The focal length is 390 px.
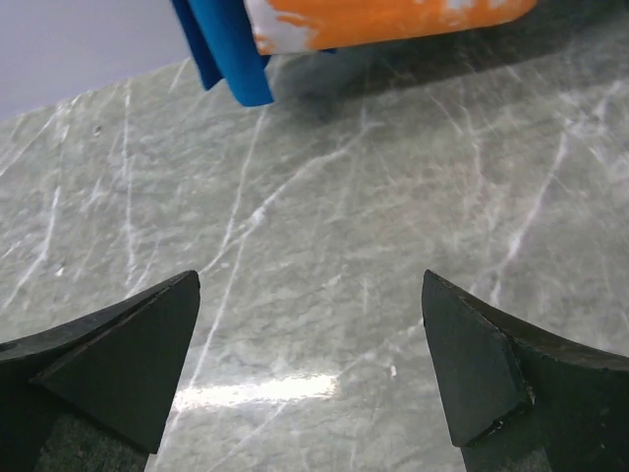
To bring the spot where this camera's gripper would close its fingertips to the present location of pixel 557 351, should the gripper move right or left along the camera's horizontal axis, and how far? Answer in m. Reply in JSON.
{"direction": "right", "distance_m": 0.051}

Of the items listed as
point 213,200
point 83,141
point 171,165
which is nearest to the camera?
point 213,200

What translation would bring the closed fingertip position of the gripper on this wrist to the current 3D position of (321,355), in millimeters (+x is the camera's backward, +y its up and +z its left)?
(-145, -74, -5)

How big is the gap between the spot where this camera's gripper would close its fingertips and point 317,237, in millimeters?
192

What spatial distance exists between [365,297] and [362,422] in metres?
0.089

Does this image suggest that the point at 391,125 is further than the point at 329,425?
Yes

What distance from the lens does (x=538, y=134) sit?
323 mm

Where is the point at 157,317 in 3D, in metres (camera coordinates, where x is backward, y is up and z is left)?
(-0.113, -0.024, 0.048)

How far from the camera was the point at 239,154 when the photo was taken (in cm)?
41.1

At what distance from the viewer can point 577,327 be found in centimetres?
25.4

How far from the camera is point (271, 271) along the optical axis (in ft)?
1.110

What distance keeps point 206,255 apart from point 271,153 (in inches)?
4.79

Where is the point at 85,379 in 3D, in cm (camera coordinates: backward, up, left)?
(-7.9, -3.0, 4.9)

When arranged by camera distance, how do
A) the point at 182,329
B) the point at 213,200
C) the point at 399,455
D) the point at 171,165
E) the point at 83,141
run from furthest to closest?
the point at 83,141 → the point at 171,165 → the point at 213,200 → the point at 399,455 → the point at 182,329

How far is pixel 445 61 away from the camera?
15.19 inches

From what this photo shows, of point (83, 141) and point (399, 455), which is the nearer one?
point (399, 455)

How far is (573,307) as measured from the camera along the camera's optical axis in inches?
10.24

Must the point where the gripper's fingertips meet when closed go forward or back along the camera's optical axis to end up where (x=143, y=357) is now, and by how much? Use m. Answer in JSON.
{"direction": "back", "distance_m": 0.045}

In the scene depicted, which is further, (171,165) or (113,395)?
(171,165)

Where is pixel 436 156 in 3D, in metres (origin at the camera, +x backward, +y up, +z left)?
(-0.341, 0.068, -0.101)

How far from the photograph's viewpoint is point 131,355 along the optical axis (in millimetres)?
98

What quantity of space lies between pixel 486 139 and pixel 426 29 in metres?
0.109

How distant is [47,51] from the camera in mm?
500

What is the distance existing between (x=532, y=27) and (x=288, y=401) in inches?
16.13

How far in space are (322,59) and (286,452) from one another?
1.284 feet

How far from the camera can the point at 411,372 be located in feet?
0.891

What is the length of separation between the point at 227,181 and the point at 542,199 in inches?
11.35
